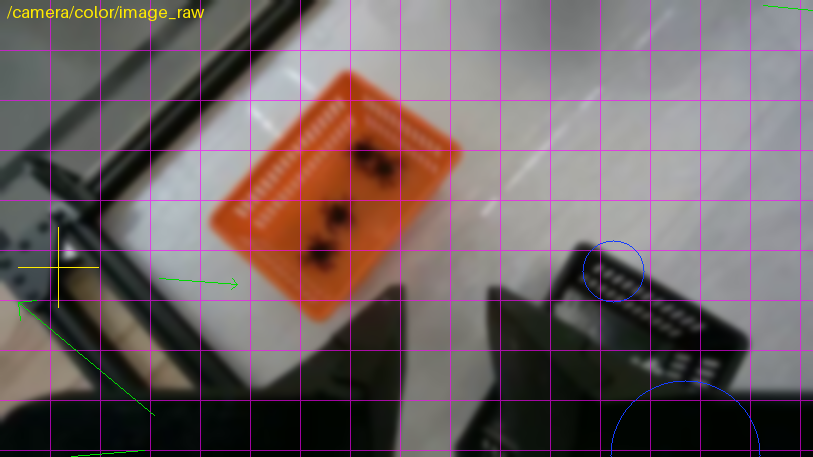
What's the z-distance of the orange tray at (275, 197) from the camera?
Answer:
32.1 centimeters
